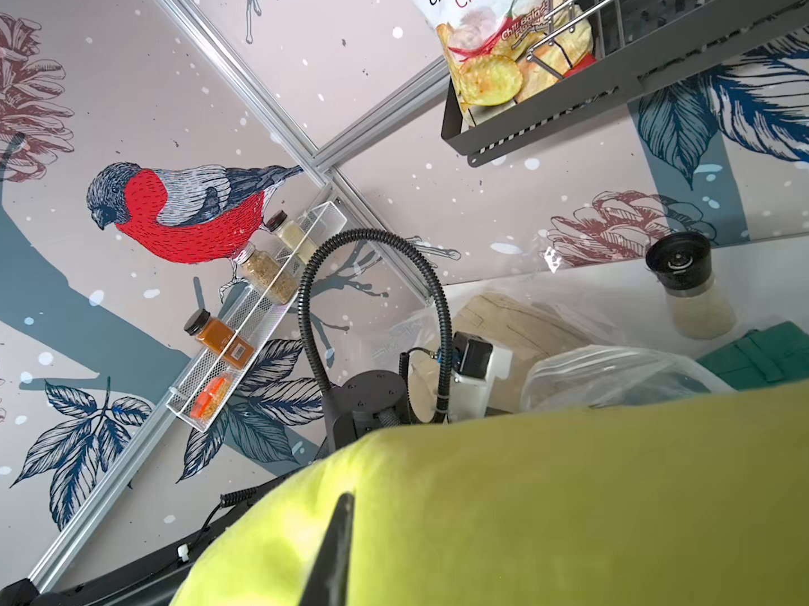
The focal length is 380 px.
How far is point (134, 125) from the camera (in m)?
0.653
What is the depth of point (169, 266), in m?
0.672
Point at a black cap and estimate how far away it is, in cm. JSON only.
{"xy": [679, 258], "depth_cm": 45.1}
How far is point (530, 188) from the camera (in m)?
0.685
